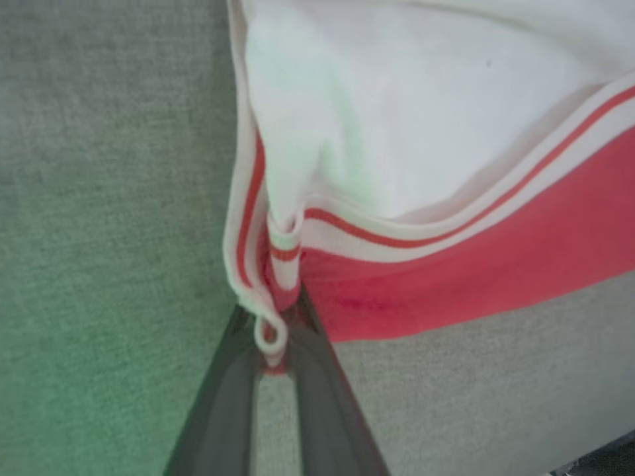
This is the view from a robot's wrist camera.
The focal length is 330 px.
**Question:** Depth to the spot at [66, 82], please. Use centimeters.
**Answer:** 6.9 cm

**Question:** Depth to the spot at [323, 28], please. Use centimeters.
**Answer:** 7.7 cm

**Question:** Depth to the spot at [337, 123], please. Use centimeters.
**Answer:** 8.5 cm

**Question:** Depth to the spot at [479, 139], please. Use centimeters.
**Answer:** 10.6 cm

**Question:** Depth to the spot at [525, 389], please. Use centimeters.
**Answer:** 15.5 cm

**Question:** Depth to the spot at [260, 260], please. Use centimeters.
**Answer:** 8.7 cm

